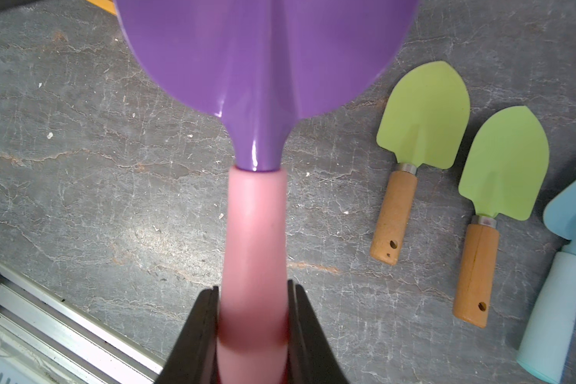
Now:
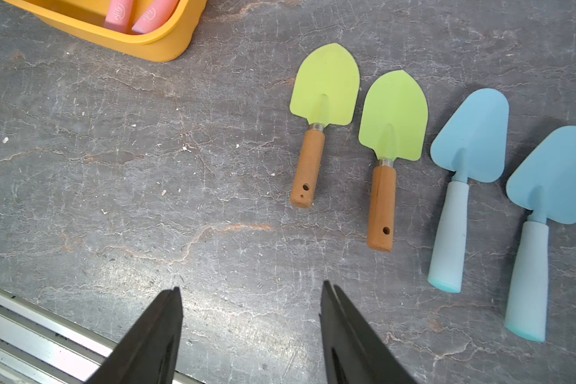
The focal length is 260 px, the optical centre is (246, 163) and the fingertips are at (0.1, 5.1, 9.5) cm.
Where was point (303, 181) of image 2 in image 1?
[390, 236]
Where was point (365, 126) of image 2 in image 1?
[467, 173]
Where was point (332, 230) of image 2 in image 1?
[407, 283]
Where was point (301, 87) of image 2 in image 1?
[394, 116]
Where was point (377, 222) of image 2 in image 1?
[471, 293]
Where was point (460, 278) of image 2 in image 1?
[562, 371]
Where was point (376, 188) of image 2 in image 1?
[472, 252]
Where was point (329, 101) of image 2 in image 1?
[425, 136]
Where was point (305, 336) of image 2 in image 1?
out of view
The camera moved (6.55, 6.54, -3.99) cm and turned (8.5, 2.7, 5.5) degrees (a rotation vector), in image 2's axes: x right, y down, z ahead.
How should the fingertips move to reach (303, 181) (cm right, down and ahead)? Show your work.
In image 1: (390, 236)
Lens distortion: small
Without the rotation = (390, 236) rotated by (-8.5, -2.7, -5.5) degrees = (389, 263)
Disparity in x = 389 - 303 = 86 px
Pixels from centre = 389 - 246 = 143 px
Depth = (focal length * move right - pixels from centre * move ahead) / disparity = (260 * 6.55 - 143 * (-3.99)) / 86 = (1703 - (-570.57)) / 86 = 2273.57 / 86 = 26.4 cm
Right of the camera = (x - centre x) * depth / focal length = (303 - 246) * 26.4 / 260 = 5.8 cm
Down from the camera = (y - centre y) * depth / focal length = (181 - 163) * 26.4 / 260 = 1.8 cm
From the fingertips = (right, down, depth) - fingertips = (5.8, 1.8, 26.4) - (0.1, 5.1, 9.5) = (5.7, -3.3, 16.9) cm
Is that point where the fingertips would close? no
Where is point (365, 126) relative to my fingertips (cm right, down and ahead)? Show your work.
In image 1: (467, 173)
Lens distortion: small
Without the rotation = (467, 173) rotated by (-8.5, -2.7, -5.5) degrees = (451, 191)
Disparity in x = 451 - 365 = 86 px
Pixels from centre = 451 - 246 = 205 px
Depth = (focal length * move right - pixels from centre * move ahead) / disparity = (260 * 6.55 - 205 * (-3.99)) / 86 = (1703 - (-817.95)) / 86 = 2520.95 / 86 = 29.3 cm
Right of the camera ~ 13.5 cm
Down from the camera ~ -3.9 cm
From the fingertips = (right, down, depth) - fingertips = (13.5, -3.9, 29.3) - (0.1, 5.1, 9.5) = (13.4, -9.0, 19.8) cm
Is that point where the fingertips would close? no
